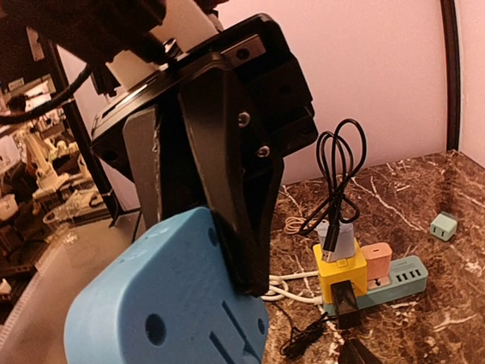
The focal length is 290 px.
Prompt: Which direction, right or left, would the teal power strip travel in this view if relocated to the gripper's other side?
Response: left

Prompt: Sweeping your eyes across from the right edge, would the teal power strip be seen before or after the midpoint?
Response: before

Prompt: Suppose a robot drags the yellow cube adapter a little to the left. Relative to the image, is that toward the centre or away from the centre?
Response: toward the centre

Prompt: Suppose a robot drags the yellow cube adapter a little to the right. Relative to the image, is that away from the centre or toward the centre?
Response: away from the centre

